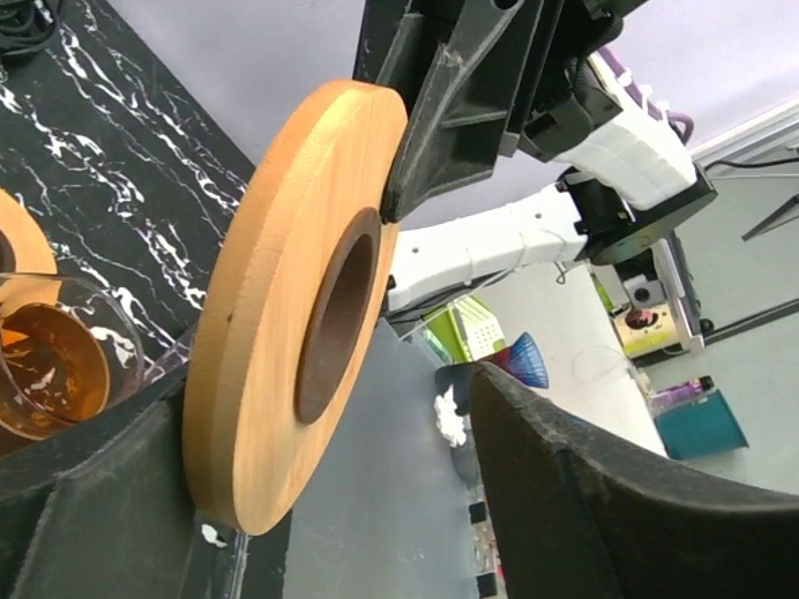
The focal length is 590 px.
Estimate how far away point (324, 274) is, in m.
0.129
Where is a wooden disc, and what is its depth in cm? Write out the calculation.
Location: (298, 279)
Edges: (217, 517), (368, 86)
Apparent size = sqrt((368 - 217)^2 + (517 - 86)^2) = 457 px
Physical size: about 9.7 cm
Distance = focal length * physical size / apparent size = 590 * 9.7 / 457 = 12.5 cm
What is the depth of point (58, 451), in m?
0.085
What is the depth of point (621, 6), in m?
0.289
